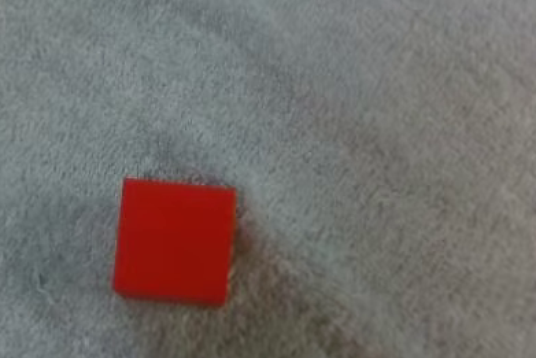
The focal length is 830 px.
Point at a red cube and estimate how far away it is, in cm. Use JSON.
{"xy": [176, 227], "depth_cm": 28.6}
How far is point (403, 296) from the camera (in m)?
0.322
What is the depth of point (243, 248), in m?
0.322
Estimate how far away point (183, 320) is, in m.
0.318
